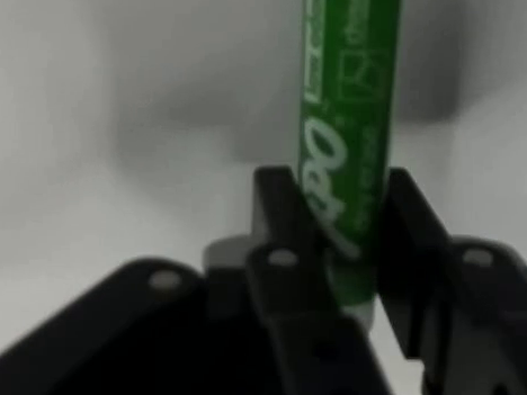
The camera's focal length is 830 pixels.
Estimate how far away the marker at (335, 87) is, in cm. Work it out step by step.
Actual size ≈ 1.6 cm
Opposite edges: (301, 86), (393, 91)
Apparent size = √((393 - 301)² + (91 - 86)²) = 92 px
Distance = focal length · actual size / apparent size = 830 · 1.6 / 92 = 14.4 cm
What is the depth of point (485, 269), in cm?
12.5
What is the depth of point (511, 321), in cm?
10.4
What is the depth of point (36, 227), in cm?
20.1
